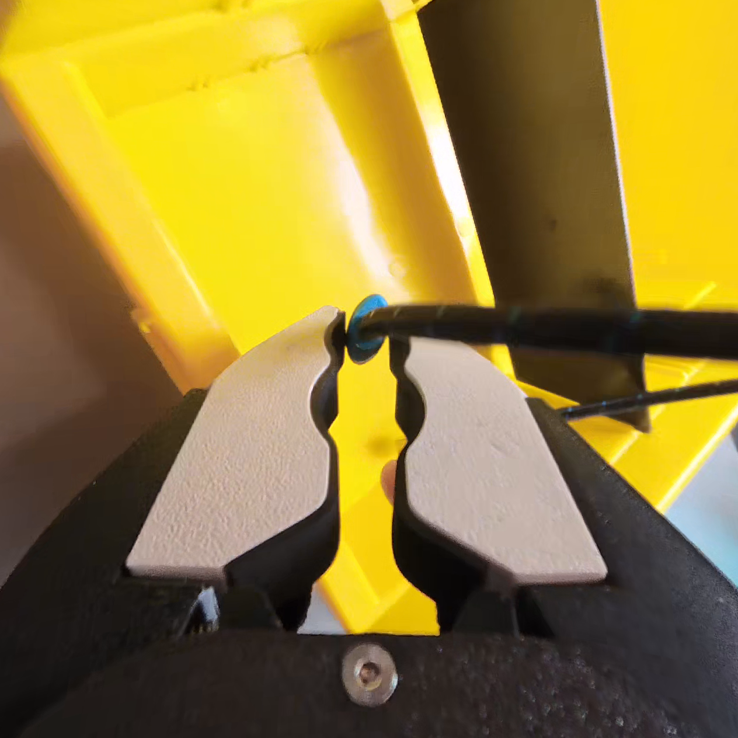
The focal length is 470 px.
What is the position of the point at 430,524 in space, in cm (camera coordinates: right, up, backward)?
(0.9, -2.3, -7.1)

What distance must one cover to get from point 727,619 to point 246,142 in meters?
0.181

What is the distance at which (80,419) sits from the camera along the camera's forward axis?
16.2 centimetres

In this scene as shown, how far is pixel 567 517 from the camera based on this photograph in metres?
0.072

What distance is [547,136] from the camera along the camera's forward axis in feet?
0.554

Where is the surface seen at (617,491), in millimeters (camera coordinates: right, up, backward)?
(40, -19, -76)

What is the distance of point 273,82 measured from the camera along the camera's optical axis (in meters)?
0.168

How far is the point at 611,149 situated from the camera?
0.153 metres

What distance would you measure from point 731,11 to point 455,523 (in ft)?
0.911

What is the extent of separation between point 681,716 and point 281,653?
0.043 meters

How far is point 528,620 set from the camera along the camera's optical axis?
6.3cm

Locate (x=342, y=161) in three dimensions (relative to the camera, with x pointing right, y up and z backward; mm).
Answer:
(-11, 86, -190)

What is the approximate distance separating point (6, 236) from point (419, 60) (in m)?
0.164

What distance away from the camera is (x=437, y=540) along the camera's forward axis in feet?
0.228

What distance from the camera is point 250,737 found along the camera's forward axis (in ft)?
0.154

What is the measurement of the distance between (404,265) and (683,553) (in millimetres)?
169

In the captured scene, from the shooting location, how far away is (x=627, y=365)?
20.0 centimetres
